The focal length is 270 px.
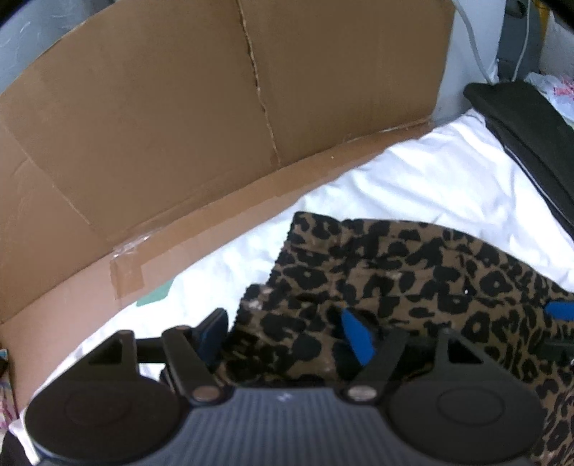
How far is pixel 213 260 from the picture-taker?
216 millimetres

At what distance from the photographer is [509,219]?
0.606 feet

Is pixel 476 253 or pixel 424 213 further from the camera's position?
pixel 424 213

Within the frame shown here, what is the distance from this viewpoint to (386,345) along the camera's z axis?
0.084 m

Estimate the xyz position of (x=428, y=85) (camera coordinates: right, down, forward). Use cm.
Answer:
(17.4, -20.2, 23.8)

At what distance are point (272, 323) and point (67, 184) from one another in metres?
0.221

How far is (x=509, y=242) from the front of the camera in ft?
0.579

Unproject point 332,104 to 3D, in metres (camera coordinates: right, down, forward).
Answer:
(0.047, -0.145, 0.228)

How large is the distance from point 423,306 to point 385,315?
1.05 inches

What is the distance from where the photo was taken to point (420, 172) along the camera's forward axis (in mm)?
217

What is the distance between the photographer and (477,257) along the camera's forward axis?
0.529ft

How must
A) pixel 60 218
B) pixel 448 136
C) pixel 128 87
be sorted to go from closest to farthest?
pixel 128 87, pixel 60 218, pixel 448 136

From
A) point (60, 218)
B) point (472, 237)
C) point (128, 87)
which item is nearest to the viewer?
point (128, 87)

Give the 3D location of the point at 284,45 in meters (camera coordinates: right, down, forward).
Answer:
(0.000, -0.161, 0.160)

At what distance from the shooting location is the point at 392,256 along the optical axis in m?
0.169

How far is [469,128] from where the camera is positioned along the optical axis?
23.5cm

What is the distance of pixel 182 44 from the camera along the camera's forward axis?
13.4cm

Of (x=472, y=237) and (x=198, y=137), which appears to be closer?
(x=472, y=237)

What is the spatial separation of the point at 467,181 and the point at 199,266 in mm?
261

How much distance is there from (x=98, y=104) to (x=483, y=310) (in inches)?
12.26

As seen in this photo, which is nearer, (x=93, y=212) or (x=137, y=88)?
(x=137, y=88)

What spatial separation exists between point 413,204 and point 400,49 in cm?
16.2

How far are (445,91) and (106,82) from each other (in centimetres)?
38.9
